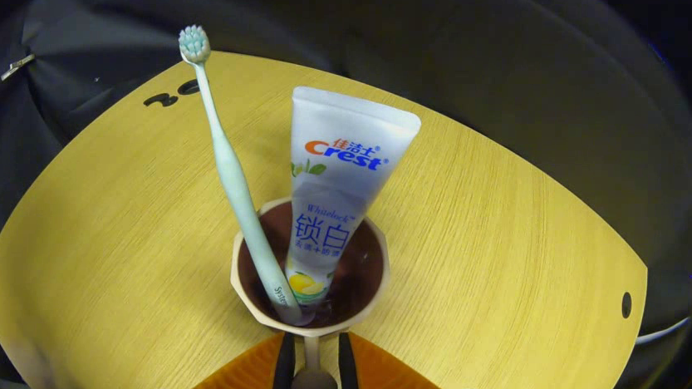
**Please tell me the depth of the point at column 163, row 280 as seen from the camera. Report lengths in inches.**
8.0 inches

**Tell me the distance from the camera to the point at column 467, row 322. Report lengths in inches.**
8.5 inches

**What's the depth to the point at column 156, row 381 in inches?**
5.4 inches

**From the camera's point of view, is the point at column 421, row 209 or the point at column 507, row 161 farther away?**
the point at column 507, row 161

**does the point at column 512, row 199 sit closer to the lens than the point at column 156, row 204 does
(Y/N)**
N

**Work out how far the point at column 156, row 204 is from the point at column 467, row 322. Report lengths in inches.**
14.4 inches

